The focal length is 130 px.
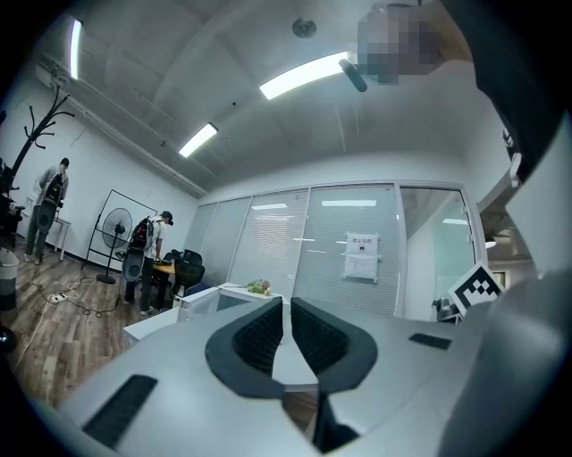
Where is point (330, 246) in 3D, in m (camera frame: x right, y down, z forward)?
(0.509, 0.210, 1.514)

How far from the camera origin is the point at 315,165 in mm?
2038

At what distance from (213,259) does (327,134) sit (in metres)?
3.29

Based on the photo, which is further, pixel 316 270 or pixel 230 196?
pixel 230 196

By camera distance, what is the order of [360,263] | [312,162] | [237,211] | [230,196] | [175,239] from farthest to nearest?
[175,239], [230,196], [237,211], [312,162], [360,263]

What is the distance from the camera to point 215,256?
244.9cm

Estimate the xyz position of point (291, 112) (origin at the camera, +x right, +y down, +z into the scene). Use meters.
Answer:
(0.096, -2.063, 1.936)

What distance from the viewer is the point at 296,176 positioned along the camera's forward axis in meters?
2.15

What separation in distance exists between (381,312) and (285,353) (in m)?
1.03

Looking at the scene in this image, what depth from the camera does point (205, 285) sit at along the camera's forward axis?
158.9 centimetres

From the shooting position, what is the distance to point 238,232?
234.4cm

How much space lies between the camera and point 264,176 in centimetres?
254.9

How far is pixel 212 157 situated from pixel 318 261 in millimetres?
3943

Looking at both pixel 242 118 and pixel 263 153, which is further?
pixel 263 153

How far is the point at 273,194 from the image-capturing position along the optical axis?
7.382 feet

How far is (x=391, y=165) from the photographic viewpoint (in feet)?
4.78

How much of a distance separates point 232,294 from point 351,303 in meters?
1.16

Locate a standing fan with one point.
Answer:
(114, 234)
